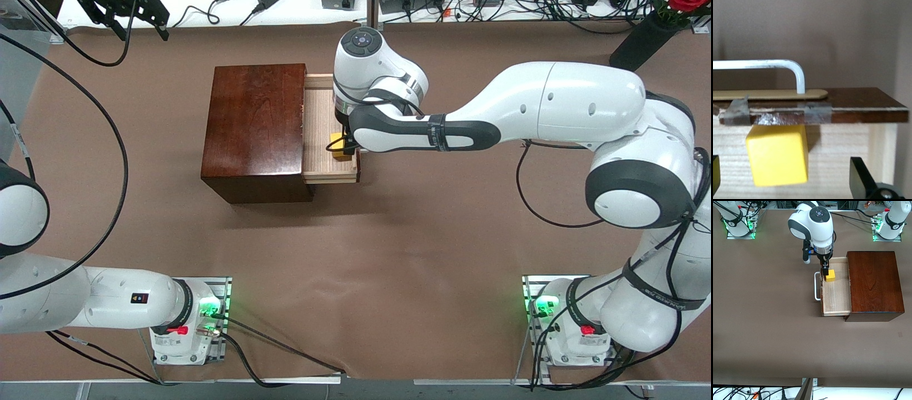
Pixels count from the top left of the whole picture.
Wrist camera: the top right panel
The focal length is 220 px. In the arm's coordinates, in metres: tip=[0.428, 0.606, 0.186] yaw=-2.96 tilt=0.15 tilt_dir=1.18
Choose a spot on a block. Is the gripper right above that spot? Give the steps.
Block: pixel (777, 155)
Where the gripper would land: (790, 145)
Error right in the image: about -0.011 m
Error up in the image: about -0.010 m
Image right, in the arm's axes = (cos(yaw), sin(yaw)) = (cos(-2.96), sin(-2.96)) = (-0.984, -0.181)
Image up, in the arm's axes = (-sin(yaw), cos(yaw)) = (0.181, -0.984)
Move = error right * image right + error up * image up = -0.011 * (-0.984, -0.181) + (-0.010) * (0.181, -0.984) = (0.009, 0.012) m
New position = tip + move = (0.428, 0.606) + (0.009, 0.012) = (0.437, 0.618) m
Distance to move = sqrt(0.009^2 + 0.012^2) = 0.015 m
Lined up (within 0.02 m)? 0.015 < 0.02, so yes
